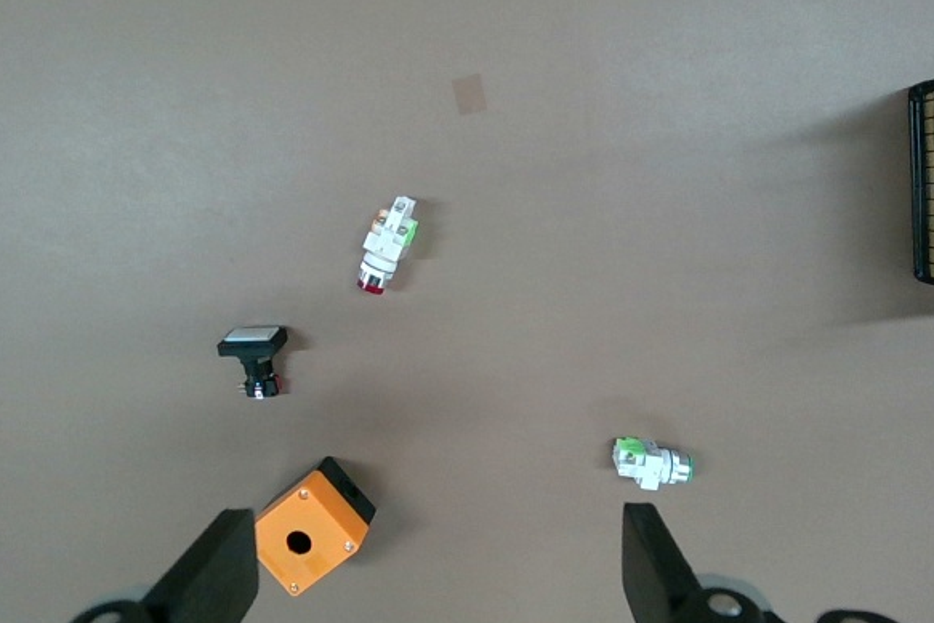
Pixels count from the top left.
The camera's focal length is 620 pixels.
**To line the hand up with the orange box at [314, 526], how far left or right, and how far up or down?**
In the wrist camera view, aligning the jaws with the orange box at [314, 526] takes a move of 129 millimeters to the left and 167 millimeters down.

**How far apart are the jaw tips and the white-green part without red cap at [643, 462]?**
Measured at the fingertips, my distance to the white-green part without red cap at [643, 462] is 385 millimeters.

**gripper pushed 160 millimeters where it points... still short of the orange box at [314, 526]? Write 1 for yes and 0 for no.**
1

